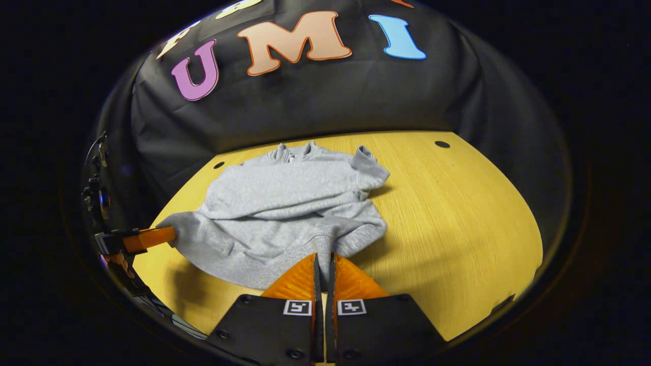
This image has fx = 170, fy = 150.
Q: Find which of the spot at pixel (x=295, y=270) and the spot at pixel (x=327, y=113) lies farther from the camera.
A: The spot at pixel (x=327, y=113)
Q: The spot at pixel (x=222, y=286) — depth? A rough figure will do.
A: 171 mm
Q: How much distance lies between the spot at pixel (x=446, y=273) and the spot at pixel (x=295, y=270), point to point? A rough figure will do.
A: 207 mm
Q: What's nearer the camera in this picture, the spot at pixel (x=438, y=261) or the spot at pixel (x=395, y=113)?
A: The spot at pixel (x=438, y=261)
